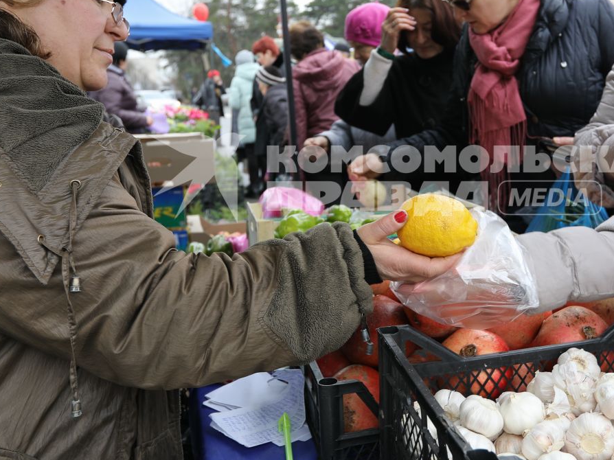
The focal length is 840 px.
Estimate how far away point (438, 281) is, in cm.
101.8
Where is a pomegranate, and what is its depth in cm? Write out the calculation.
Pixel: (570, 326)
Edges: (533, 341), (604, 320)
Apparent size = √((604 - 533)² + (341 - 320)²) = 74 px
Real size ≈ 9.7 cm
Distance = focal length · real size / apparent size = 840 · 9.7 / 74 = 110.1 cm
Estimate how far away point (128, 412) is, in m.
0.973
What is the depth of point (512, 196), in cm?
206.7
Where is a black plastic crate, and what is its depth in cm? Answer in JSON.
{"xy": [332, 425], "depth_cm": 95.0}
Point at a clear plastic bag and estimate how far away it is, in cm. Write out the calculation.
Pixel: (477, 281)
Edges: (415, 312), (526, 258)
Apparent size = √((526 - 415)² + (312 - 258)²) = 123 px
Real size ≈ 15.0 cm
Distance = focal length · real size / apparent size = 840 · 15.0 / 123 = 102.4 cm
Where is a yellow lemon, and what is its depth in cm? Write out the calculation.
Pixel: (437, 226)
Edges: (404, 224), (476, 228)
Apparent size = √((476 - 404)² + (228 - 224)²) = 72 px
Real size ≈ 8.7 cm
Distance = focal length · real size / apparent size = 840 · 8.7 / 72 = 101.5 cm
